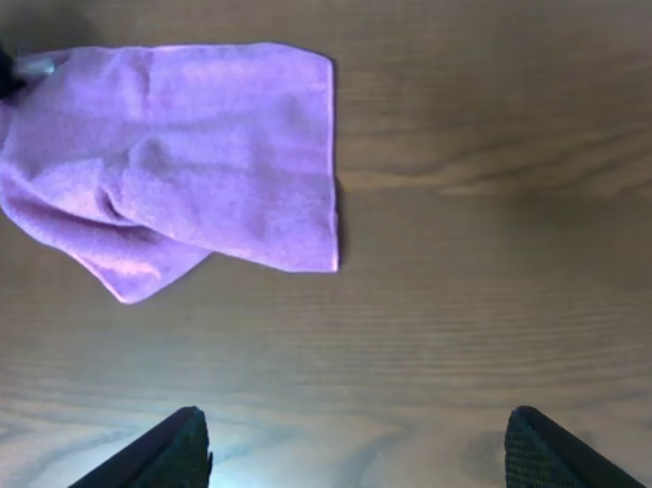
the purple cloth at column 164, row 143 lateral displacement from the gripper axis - 13.9 cm left
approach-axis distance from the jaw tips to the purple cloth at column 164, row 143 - 28.8 cm
